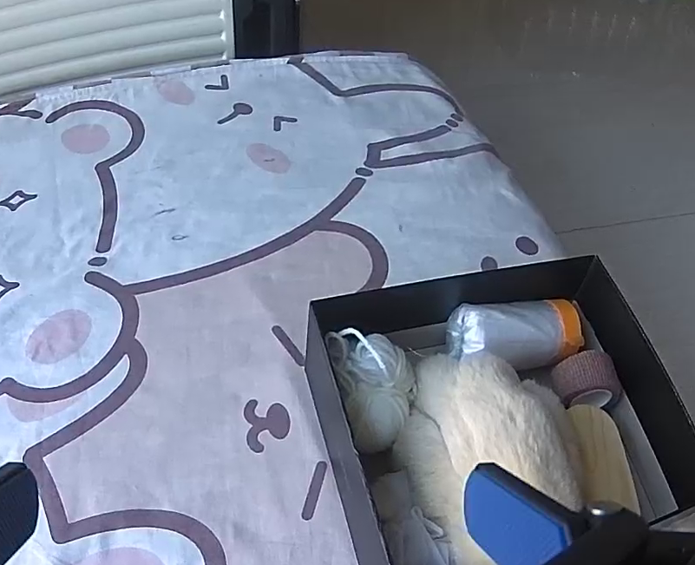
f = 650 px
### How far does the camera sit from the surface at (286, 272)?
46.4 cm.

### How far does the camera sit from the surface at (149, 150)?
55.2 cm.

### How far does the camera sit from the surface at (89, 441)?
36.5 cm.

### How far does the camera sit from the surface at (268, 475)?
36.3 cm.

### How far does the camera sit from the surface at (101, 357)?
40.6 cm.

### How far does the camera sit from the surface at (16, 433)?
36.2 cm.

